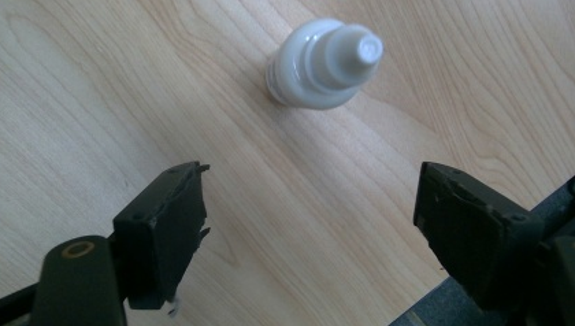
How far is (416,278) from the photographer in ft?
0.61

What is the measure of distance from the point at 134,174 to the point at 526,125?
221 mm

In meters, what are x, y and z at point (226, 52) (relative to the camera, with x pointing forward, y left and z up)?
(0.140, 0.029, 0.052)

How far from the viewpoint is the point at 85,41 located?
0.422ft

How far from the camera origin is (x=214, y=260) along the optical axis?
0.16 metres

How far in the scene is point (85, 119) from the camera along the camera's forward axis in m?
0.14

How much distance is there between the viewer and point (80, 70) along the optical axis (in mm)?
131

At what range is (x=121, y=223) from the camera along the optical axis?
0.06 m

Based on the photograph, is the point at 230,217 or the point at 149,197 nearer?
the point at 149,197

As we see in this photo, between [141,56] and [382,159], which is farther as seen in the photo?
[382,159]

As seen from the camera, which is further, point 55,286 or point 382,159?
point 382,159

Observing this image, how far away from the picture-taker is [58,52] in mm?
128

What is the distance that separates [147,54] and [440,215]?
0.440 ft

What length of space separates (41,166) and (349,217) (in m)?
0.15

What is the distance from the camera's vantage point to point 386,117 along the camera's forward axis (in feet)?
0.53

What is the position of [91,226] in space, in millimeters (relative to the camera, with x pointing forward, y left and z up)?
(144, 96, -31)

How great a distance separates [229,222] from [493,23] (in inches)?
7.01

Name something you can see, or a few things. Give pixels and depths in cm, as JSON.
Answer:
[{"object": "small white dropper bottle", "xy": [325, 62], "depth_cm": 7.9}]
